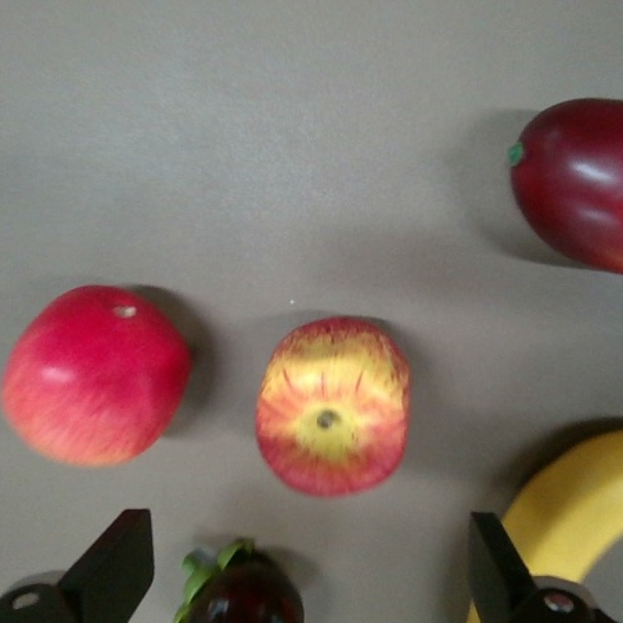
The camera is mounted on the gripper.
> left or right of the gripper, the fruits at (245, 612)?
left
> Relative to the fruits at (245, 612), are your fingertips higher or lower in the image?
higher
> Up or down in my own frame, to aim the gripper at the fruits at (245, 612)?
down
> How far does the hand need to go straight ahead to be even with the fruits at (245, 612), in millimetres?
87
